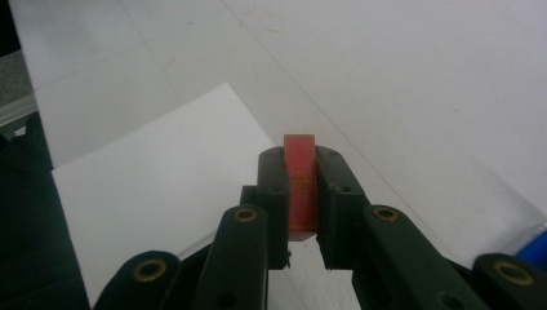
Along the camera's viewing axis, the small flat red block at pixel column 299, row 185 is 9 cm out.
Seen from the camera, the spot at column 323, row 29 lies at a depth of 27 cm.
Of the spot at column 463, row 165 and the spot at column 324, row 154, the camera is closer to the spot at column 324, row 154.
